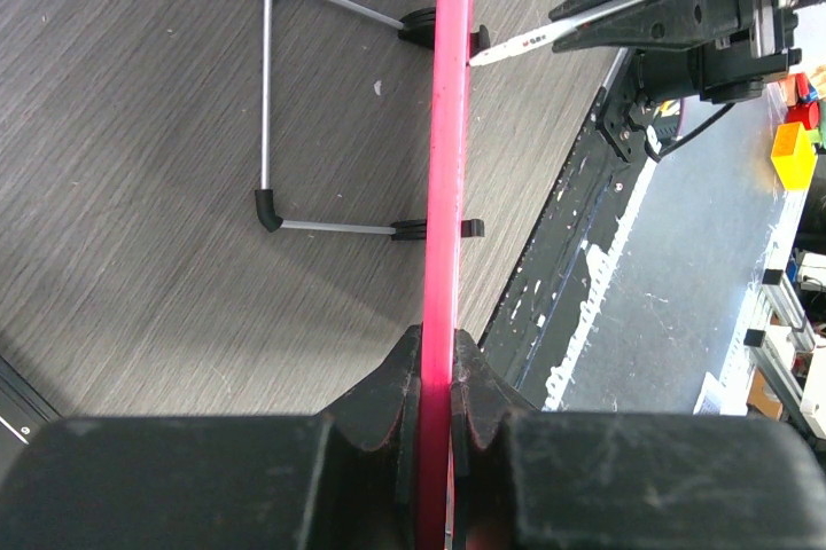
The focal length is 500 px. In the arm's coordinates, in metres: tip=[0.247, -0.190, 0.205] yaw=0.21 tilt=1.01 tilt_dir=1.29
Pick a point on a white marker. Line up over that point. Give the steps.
White marker: pixel (535, 39)
Going straight down, the gripper lands at: (247, 299)
Gap right in the picture: about 0.135 m
Gap up in the picture: about 0.155 m
Picture right, in the arm's axes = (cos(yaw), sin(yaw)) = (cos(0.21), sin(0.21)) = (0.978, 0.208)
Picture up, in the arm's axes = (-sin(yaw), cos(yaw)) = (-0.208, 0.978)
Move = gap right * picture right + gap up * picture up = 0.135 * (0.978, 0.208) + 0.155 * (-0.208, 0.978) = (0.100, 0.180) m
Target = tip + move = (0.247, -0.190) + (0.100, 0.180) = (0.347, -0.010) m
Distance to move = sqrt(0.100^2 + 0.180^2) = 0.206 m
Lined up to begin with (within 0.02 m)? 0.206 >= 0.02, so no
